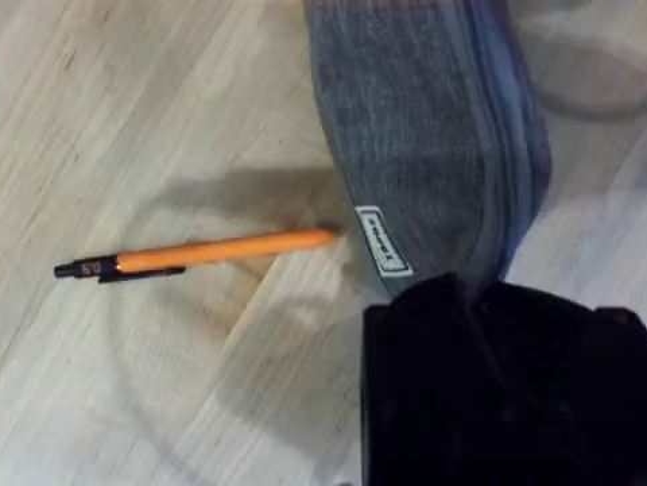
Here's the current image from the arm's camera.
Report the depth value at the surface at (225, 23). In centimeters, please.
26.7

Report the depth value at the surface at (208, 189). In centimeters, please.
26.8

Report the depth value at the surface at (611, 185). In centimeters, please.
26.9

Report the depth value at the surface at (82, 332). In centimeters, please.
26.8

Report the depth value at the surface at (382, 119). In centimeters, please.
22.4

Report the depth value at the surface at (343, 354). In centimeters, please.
26.9

